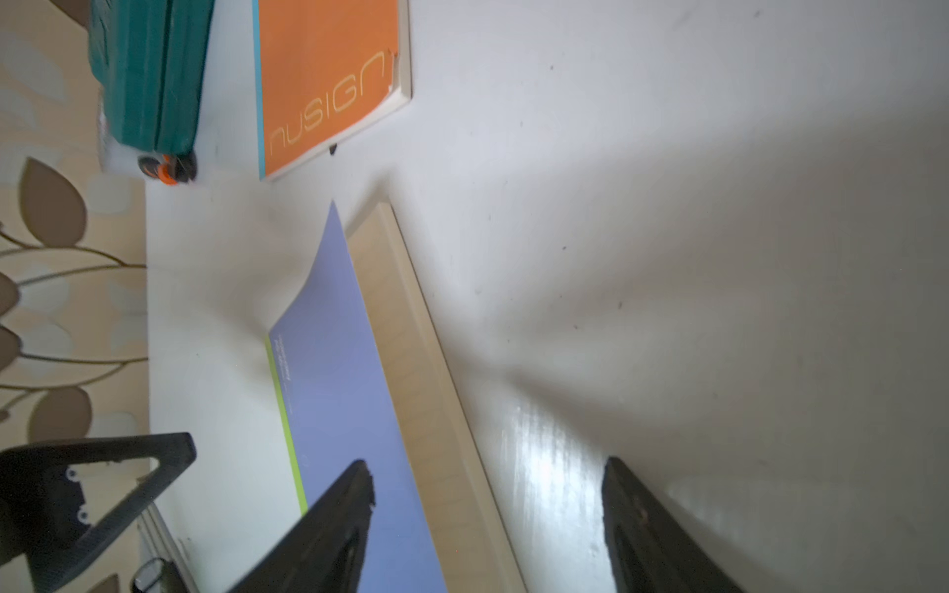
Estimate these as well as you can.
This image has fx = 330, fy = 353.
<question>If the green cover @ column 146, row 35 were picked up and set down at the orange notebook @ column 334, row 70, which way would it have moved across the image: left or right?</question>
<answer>Right</answer>
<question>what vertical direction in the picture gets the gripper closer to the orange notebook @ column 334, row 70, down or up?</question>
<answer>Up</answer>
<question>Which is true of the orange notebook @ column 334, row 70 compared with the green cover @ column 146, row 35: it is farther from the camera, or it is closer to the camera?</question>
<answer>Closer</answer>
